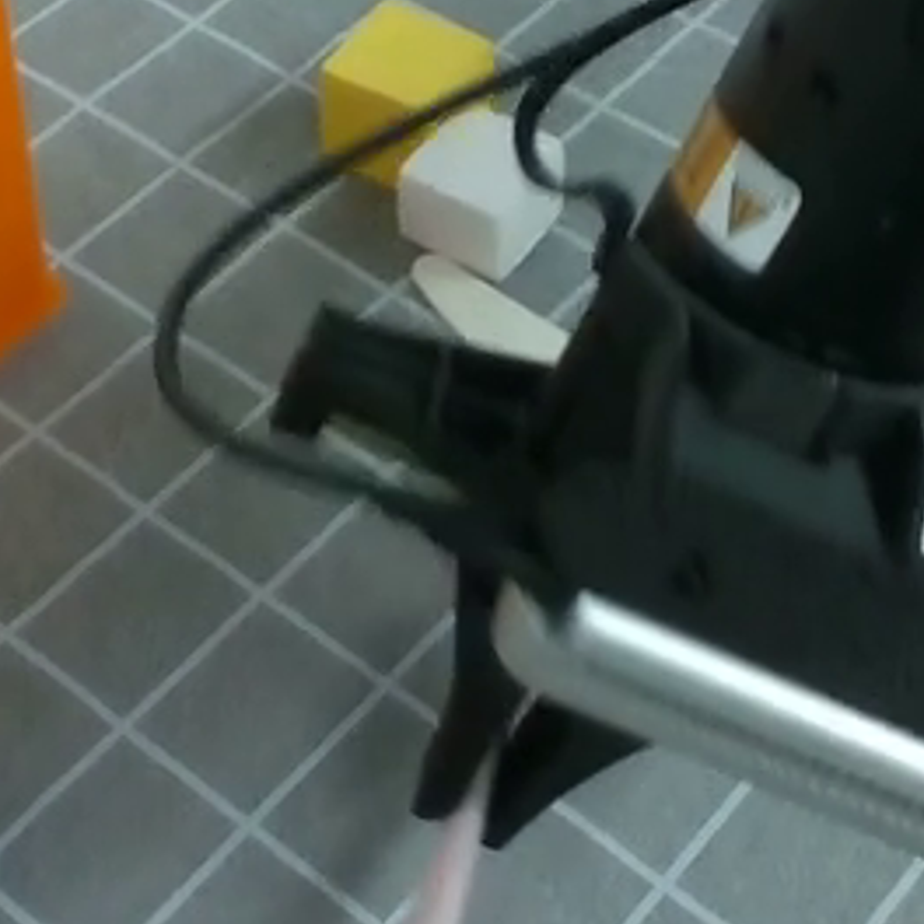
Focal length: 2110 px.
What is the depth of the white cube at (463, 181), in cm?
58.9
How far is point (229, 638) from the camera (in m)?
0.52
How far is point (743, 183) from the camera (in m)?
0.34
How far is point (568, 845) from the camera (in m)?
0.47
